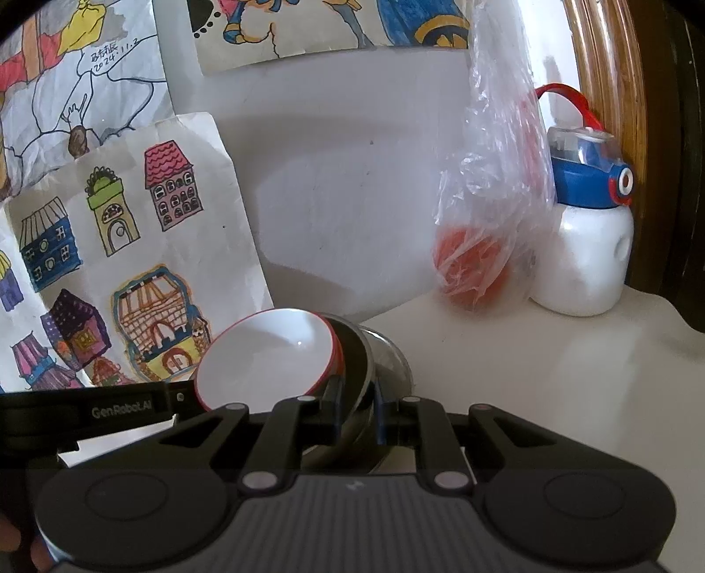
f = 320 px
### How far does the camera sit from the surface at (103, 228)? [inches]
7.2 in

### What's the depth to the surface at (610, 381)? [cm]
17.9 cm

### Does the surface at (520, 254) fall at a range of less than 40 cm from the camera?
yep

